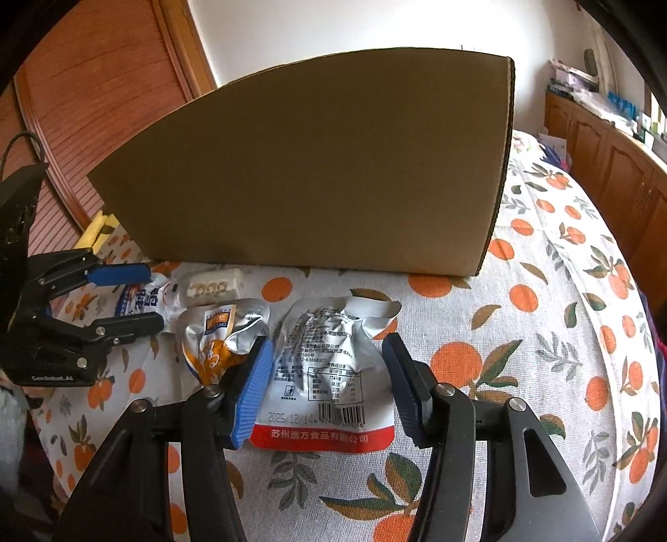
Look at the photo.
Q1. Checking: how far is the soft printed cloth tabletop cover at (542, 334) from my camera right now? Answer in mm. A rough figure will do. Spell it out.
A1. One hundred two millimetres

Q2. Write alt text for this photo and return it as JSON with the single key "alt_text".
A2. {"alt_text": "Black gripper jaws with blue pads reach toward small snack packets on a fruit-patterned tablecloth, with a brown cardboard panel behind them."}

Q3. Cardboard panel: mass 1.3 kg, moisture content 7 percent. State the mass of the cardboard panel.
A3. The cardboard panel has a mass of 1.3 kg.

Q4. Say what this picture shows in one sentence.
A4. A gripper with black jaws and blue pads is positioned near several small packaged items on a cloth-covered table, with a large piece of brown cardboard standing behind them and wooden cabinets in the background.

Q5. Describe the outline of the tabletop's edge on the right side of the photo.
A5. Curved, bowing outward

Q6. What's the range from the camera to pixel (415, 249)? Answer in mm. A rough figure will do. Spell it out.
A6. One hundred thirty-two millimetres

Q7. Which is nearer in depth, pixel (302, 82) or pixel (126, 146)?
A7. Pixel (302, 82)

